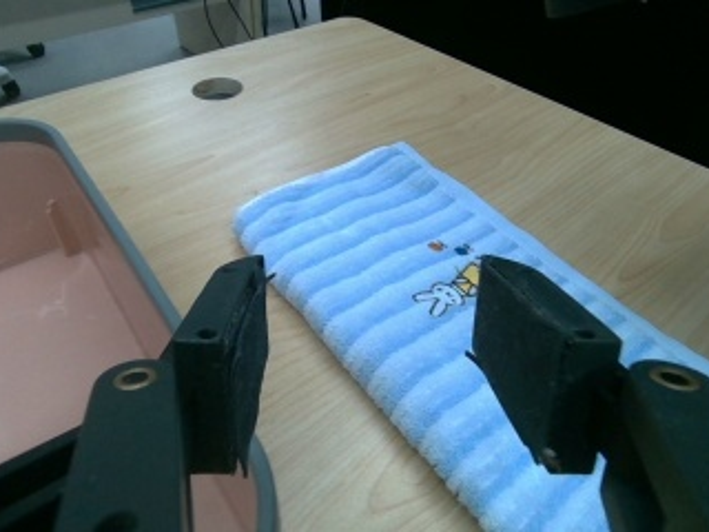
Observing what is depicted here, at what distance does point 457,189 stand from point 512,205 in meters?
0.049

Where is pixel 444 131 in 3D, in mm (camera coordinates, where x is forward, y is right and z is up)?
(426, 77, 117)

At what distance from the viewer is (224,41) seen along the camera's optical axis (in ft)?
5.268

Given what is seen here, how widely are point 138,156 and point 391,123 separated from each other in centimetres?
21.8

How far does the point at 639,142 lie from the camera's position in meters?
0.432

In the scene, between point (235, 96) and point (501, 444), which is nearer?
point (501, 444)

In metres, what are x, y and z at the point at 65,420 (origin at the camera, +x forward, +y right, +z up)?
(0.217, -0.136, -0.073)

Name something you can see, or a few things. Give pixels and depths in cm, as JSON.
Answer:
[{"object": "towel", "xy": [373, 209], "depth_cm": 32.2}, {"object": "basin", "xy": [107, 209], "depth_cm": 19.3}]

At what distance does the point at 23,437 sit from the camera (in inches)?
8.23

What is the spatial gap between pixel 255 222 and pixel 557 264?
186mm

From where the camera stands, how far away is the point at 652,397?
0.065 metres

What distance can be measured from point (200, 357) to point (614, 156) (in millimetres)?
432

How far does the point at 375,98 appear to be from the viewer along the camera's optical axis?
46.4cm

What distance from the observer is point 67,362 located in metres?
0.237

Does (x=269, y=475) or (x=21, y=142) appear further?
(x=21, y=142)

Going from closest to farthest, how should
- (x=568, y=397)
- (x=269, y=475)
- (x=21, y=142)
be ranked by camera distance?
(x=568, y=397)
(x=269, y=475)
(x=21, y=142)

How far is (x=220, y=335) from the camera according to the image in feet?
0.233

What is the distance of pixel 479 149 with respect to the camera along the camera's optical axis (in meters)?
0.410
